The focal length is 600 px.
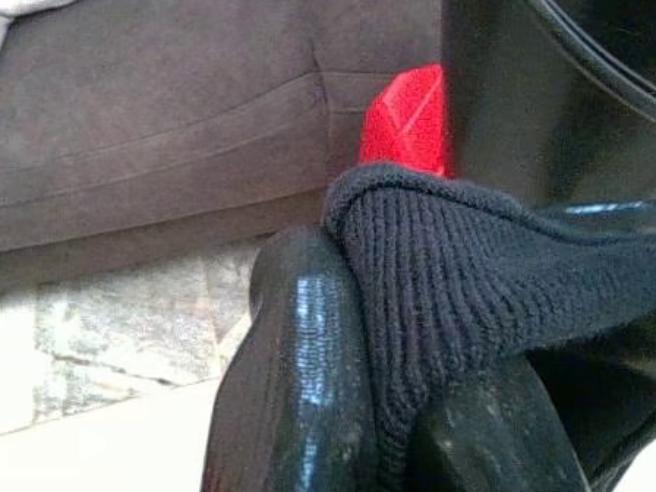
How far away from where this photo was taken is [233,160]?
2.188ft

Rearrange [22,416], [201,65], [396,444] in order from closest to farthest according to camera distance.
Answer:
[396,444] → [201,65] → [22,416]

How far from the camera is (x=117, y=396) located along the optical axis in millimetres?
858

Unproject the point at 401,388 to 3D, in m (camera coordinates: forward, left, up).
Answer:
(0.059, -0.007, -0.014)

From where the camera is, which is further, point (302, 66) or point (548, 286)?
point (302, 66)

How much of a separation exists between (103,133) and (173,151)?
76 mm

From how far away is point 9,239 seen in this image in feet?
2.292

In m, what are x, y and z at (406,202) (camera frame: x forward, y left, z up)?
(0.076, -0.010, 0.006)

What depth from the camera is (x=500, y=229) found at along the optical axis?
3.01 inches

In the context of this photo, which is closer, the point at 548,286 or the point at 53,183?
the point at 548,286

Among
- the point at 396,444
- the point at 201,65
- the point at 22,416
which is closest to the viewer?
the point at 396,444

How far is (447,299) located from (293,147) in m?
0.623

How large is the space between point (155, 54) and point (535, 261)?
0.626m

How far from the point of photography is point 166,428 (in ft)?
2.726

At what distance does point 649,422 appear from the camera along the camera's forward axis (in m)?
0.092

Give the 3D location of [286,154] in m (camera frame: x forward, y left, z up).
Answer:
(0.680, 0.049, 0.106)

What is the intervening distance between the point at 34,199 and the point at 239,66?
274 mm

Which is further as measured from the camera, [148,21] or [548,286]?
[148,21]

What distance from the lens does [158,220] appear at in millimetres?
733

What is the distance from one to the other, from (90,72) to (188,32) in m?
0.113

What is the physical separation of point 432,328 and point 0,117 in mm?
668

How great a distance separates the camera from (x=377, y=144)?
0.599 meters

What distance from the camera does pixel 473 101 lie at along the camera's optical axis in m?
0.397
